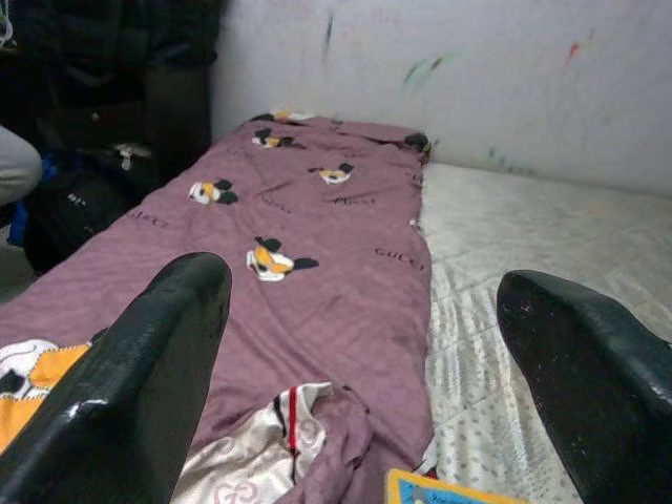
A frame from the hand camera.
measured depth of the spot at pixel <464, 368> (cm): 61.3
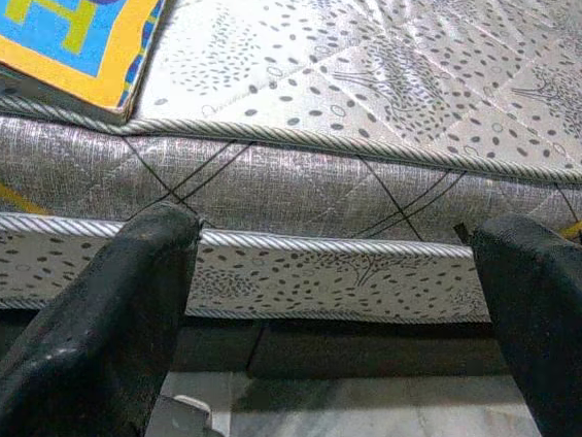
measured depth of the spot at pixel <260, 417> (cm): 56.5
